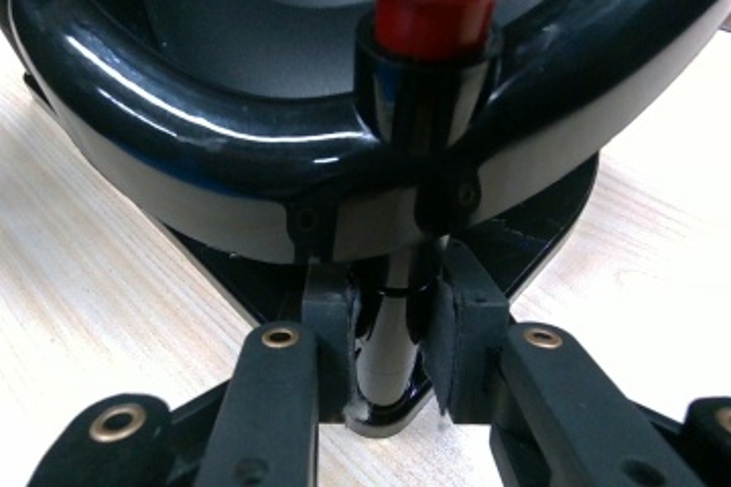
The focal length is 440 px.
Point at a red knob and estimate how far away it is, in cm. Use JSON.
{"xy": [431, 23], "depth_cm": 4.1}
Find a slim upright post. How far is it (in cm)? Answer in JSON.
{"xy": [390, 345], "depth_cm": 8.8}
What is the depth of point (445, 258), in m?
0.087
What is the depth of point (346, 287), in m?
0.078
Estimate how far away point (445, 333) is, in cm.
8.0
